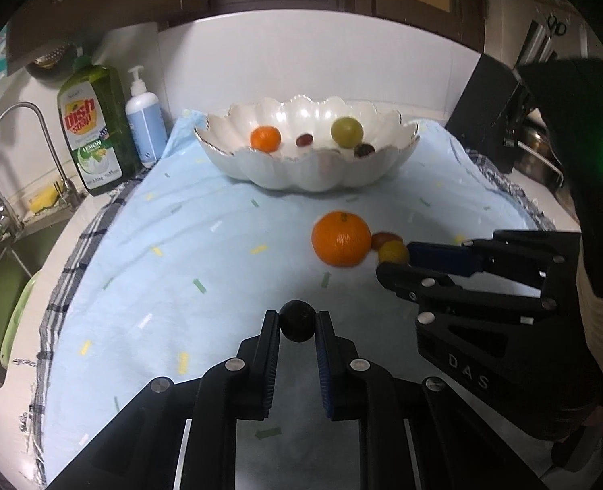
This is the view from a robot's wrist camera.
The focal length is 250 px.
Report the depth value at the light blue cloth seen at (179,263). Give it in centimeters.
19.4 cm
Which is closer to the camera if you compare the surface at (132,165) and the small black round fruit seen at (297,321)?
the small black round fruit seen at (297,321)
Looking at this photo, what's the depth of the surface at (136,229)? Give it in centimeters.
22.7 cm
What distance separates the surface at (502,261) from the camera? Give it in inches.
4.2 in
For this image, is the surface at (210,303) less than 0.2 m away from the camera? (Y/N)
Y
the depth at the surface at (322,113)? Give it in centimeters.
38.6 cm
